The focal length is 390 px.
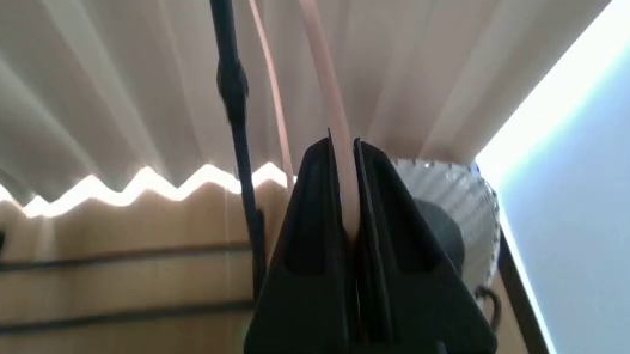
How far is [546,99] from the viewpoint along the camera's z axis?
2.892ft

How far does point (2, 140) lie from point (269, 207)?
0.64 m

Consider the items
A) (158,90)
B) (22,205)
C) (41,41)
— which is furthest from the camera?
(22,205)

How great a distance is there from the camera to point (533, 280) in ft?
3.28

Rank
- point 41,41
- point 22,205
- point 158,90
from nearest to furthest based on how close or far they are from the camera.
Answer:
point 41,41, point 158,90, point 22,205

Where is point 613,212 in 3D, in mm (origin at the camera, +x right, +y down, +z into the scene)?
(599, 71, 770)

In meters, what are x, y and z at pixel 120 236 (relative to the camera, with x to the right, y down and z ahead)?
(-0.529, 0.160, 1.049)

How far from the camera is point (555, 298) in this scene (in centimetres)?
94.8

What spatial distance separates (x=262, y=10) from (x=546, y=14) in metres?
0.57

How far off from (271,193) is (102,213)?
472 mm

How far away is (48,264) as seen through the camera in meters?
0.99

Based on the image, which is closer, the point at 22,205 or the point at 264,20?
the point at 264,20

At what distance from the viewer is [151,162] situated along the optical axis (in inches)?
41.27

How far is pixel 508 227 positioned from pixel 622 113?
0.44m

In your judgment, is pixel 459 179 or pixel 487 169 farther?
pixel 487 169

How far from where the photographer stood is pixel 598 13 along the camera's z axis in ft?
2.38

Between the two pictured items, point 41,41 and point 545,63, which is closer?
point 41,41

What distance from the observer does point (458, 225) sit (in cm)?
86.6

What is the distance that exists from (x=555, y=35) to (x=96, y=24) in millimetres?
882

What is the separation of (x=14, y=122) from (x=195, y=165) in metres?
0.42

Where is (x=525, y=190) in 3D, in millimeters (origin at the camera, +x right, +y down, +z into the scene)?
(539, 35, 990)

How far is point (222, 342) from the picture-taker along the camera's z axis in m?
0.96

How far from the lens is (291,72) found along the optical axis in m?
0.87
